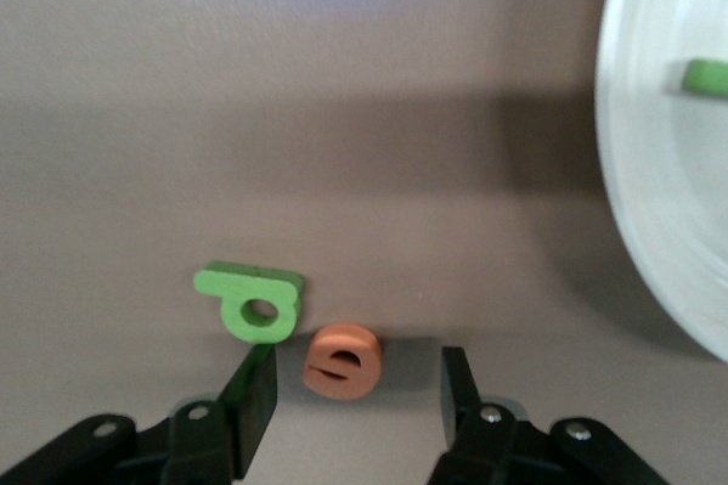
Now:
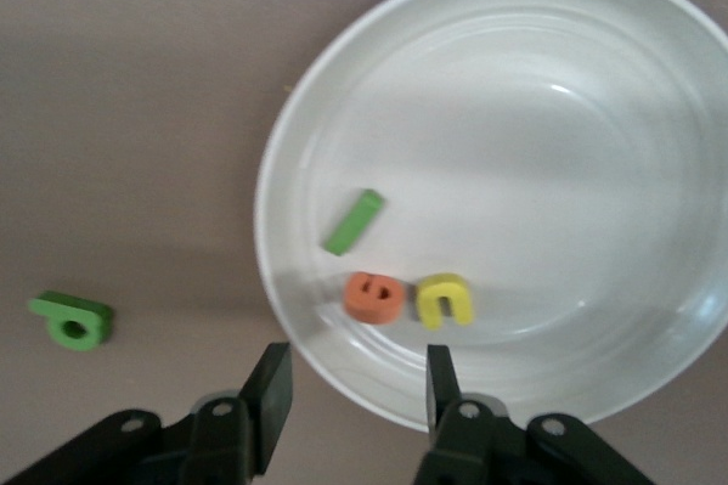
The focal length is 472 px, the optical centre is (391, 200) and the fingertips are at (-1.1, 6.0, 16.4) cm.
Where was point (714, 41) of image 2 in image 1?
out of view
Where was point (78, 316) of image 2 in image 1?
[264, 291]
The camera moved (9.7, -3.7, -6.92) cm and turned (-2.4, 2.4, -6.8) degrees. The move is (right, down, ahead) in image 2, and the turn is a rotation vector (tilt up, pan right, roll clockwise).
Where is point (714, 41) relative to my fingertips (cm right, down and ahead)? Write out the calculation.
Match in image 1: out of view, so can't triangulate
Depth ~ 15.7 cm
Right of the camera ~ 10.9 cm
Down from the camera ~ -5.3 cm
Offset = (right, down, depth) - fingertips = (10.9, -5.3, 15.7) - (-1.1, 6.0, 16.4) = (12.0, -11.3, -0.7) cm
Would the fingertips close on that exact spot? no
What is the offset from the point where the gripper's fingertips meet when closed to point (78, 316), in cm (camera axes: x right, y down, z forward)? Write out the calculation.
Match in image 1: (264, 291)
Lens distortion: small
Without the rotation = (264, 291) rotated by (2.4, -2.4, 6.8) degrees = (235, 255)
Parallax in x = 235 - 78 = 157 px
Pixels from centre = 235 - 391 = -156 px
Depth = (focal length * move right - pixels from centre * move ahead) / parallax = (472 * 9.7 - (-156) * (-6.92)) / 157 = (4578.4 - 1079.52) / 157 = 3498.88 / 157 = 22.3 cm
Right of the camera ~ -15.0 cm
Down from the camera ~ 5.6 cm
Offset = (right, down, depth) - fingertips = (-15.0, 5.6, 22.3) - (-1.1, 6.0, 16.4) = (-13.9, -0.4, 5.9) cm
Would the fingertips close on that exact spot? no
